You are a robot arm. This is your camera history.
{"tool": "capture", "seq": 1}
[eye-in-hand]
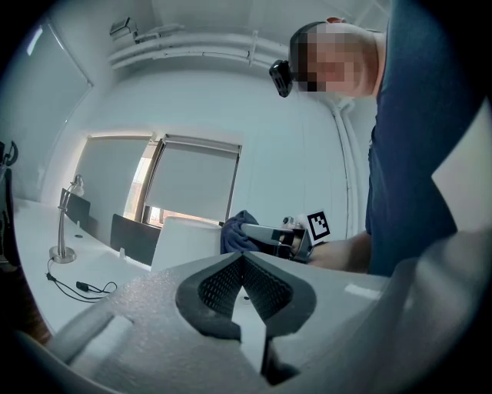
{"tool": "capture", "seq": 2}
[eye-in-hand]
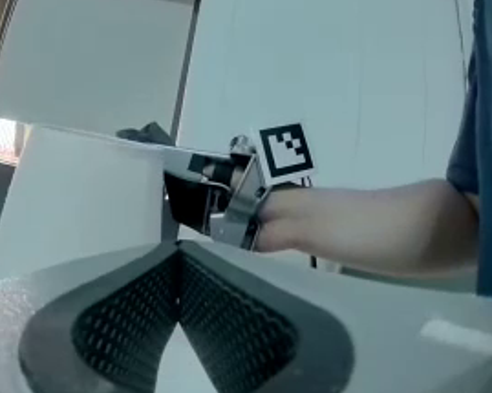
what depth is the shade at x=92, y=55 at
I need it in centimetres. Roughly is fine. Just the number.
74
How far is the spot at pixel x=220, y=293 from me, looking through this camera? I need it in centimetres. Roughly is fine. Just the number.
10
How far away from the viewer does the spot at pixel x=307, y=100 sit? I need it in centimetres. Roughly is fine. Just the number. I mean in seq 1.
115
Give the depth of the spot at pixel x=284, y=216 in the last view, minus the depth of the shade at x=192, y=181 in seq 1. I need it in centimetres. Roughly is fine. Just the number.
-60
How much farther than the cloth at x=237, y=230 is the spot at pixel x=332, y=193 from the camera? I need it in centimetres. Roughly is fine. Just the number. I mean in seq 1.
70
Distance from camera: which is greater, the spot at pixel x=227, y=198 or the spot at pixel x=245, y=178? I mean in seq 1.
spot at pixel x=227, y=198
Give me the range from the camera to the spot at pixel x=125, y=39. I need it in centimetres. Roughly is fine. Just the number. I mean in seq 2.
75
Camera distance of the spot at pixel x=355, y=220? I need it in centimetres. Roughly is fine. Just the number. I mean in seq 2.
29
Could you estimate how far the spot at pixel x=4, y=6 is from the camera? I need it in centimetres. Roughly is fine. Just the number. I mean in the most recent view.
62
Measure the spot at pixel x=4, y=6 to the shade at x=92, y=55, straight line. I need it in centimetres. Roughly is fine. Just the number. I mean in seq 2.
47
